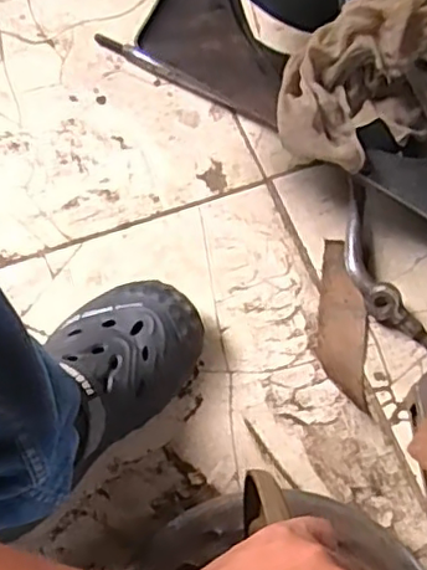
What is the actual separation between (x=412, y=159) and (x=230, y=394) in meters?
0.290

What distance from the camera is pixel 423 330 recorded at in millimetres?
669

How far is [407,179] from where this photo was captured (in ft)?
2.188

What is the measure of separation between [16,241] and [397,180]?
14.63 inches

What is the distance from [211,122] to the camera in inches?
30.09

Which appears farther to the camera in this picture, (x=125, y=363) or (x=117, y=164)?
(x=117, y=164)

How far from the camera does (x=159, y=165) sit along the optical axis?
0.744 meters

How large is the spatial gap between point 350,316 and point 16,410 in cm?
35.2

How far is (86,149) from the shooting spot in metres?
0.745

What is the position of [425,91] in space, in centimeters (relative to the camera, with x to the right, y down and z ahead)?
(20.1, -18.3, 67.5)

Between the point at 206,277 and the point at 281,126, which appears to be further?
the point at 206,277

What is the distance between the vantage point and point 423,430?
1.941ft

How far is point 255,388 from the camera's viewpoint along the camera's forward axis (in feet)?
2.161

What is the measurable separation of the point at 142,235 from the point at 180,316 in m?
0.125

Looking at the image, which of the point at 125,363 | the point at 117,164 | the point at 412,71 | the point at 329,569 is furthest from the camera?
the point at 117,164

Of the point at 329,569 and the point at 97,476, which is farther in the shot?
the point at 97,476

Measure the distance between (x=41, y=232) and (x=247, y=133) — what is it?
236mm

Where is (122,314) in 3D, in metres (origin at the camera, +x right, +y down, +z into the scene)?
(-0.080, 0.027, 0.623)

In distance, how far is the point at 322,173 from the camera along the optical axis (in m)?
0.737

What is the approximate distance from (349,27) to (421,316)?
0.278 metres

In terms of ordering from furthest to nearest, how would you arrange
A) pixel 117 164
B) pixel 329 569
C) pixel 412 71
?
pixel 117 164
pixel 412 71
pixel 329 569

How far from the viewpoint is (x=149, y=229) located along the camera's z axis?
716 mm

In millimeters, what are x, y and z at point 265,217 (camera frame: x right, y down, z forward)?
(53, -68, 725)
